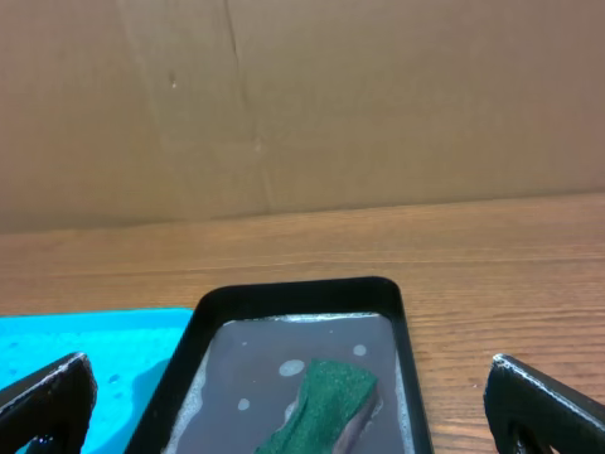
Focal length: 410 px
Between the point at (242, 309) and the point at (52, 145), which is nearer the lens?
point at (242, 309)
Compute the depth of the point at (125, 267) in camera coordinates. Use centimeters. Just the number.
56.6
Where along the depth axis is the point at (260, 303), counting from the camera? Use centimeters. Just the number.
40.5
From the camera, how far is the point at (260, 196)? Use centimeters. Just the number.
65.9
